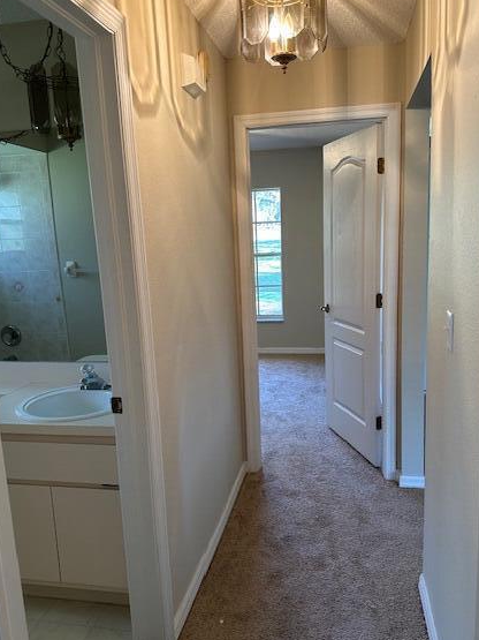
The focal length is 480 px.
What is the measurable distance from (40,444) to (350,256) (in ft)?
7.00

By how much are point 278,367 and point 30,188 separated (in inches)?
147

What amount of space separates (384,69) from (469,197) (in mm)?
1731

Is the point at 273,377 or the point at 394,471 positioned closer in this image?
the point at 394,471

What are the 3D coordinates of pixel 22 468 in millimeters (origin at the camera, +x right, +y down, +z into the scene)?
(-841, 577, 1883)

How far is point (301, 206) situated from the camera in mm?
5880

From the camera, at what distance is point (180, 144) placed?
1.99 meters

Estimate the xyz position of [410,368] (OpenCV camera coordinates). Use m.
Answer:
(0.98, 0.28, 2.75)

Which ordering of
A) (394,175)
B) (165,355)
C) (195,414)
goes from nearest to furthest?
(165,355) < (195,414) < (394,175)

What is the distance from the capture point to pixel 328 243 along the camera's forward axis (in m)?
3.39

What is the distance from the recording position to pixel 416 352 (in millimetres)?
2734

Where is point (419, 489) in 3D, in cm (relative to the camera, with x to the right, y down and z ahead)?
(106, 99, 279)

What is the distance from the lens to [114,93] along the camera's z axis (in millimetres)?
1449

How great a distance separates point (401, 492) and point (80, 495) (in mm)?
1827

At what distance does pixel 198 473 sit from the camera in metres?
2.15

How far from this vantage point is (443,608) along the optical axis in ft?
5.00

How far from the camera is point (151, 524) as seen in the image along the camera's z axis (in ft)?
5.44

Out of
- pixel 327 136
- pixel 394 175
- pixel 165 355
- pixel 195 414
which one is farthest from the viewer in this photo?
pixel 327 136

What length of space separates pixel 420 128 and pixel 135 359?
198cm

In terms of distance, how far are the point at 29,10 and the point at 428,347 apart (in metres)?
2.15

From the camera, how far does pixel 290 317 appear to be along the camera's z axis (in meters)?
6.11

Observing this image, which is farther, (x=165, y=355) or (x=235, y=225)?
(x=235, y=225)

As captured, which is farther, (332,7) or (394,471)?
(394,471)
